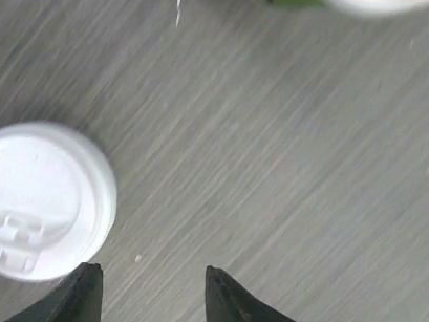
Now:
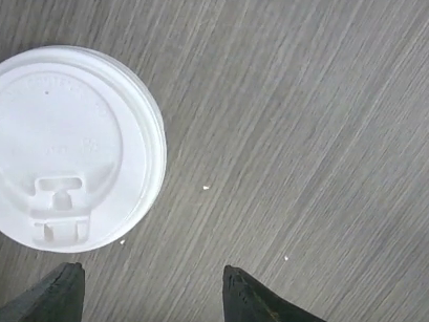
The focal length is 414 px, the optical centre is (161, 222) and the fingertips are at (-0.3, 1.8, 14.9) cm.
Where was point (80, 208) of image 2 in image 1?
[33, 246]
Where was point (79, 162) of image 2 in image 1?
[43, 212]
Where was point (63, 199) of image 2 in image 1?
[23, 237]
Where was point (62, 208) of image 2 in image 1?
[20, 243]
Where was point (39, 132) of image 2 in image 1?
[21, 183]
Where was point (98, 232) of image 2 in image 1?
[41, 269]
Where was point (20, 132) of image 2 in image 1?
[7, 179]
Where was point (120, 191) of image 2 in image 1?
[67, 242]
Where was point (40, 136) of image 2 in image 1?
[20, 186]
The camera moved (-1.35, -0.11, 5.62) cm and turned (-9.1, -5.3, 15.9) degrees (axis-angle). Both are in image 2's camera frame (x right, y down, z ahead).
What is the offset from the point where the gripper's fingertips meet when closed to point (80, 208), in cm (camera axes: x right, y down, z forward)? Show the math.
Same point in image 1: (33, 246)
Lens distortion: small
Without the rotation = (33, 246) rotated by (9.1, 5.3, -15.9) degrees = (76, 209)
Disparity in x = 76 - 80 = -4 px, too small to triangulate
Depth: about 17.1 cm
Right of the camera = (x - centre x) * depth / focal length = (80 - 161) * 17.1 / 414 = -3.3 cm
Down from the camera = (y - centre y) * depth / focal length = (208 - 222) * 17.1 / 414 = -0.6 cm
Offset = (right, down, depth) - fingertips = (-3.3, -0.6, 17.1) - (-0.3, 1.8, 14.9) = (-3.0, -2.4, 2.2) cm
Between the fingers? no
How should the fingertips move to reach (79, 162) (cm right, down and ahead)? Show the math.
Same point in image 1: (43, 212)
Lens distortion: small
Without the rotation = (43, 212) rotated by (9.1, 5.3, -15.9) degrees = (75, 175)
Disparity in y = 175 - 162 = 13 px
Pixels from centre = 175 - 222 = -47 px
Depth = (focal length * move down - pixels from centre * move ahead) / disparity = (414 * (-0.11) - (-47) * 5.62) / 13 = (-45.54 - (-264.14)) / 13 = 218.6 / 13 = 16.8 cm
Right of the camera = (x - centre x) * depth / focal length = (79 - 161) * 16.8 / 414 = -3.3 cm
Down from the camera = (y - centre y) * depth / focal length = (162 - 222) * 16.8 / 414 = -2.4 cm
Offset = (right, down, depth) - fingertips = (-3.3, -2.4, 16.8) - (-0.3, 1.8, 14.9) = (-3.0, -4.2, 1.9) cm
Between the fingers? no
